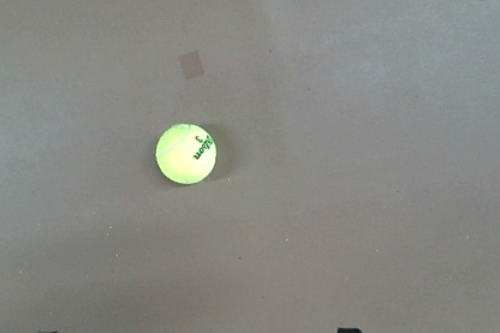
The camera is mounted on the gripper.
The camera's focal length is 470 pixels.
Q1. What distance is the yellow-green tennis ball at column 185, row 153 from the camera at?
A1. I'd estimate 19.9 inches.

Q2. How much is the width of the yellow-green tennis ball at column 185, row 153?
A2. roughly 2.6 inches

